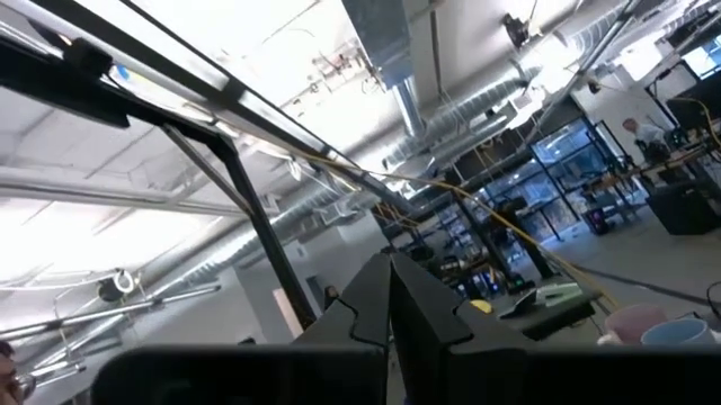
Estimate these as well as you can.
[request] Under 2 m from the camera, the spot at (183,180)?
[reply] no
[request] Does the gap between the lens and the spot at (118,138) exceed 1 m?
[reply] yes
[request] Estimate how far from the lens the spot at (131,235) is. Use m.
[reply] 4.25 m
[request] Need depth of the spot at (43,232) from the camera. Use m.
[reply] 3.36 m
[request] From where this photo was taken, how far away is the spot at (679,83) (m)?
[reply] 4.27 m
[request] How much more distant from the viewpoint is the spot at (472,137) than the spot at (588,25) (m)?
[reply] 1.46 m
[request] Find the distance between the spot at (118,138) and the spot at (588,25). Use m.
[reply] 4.88 m
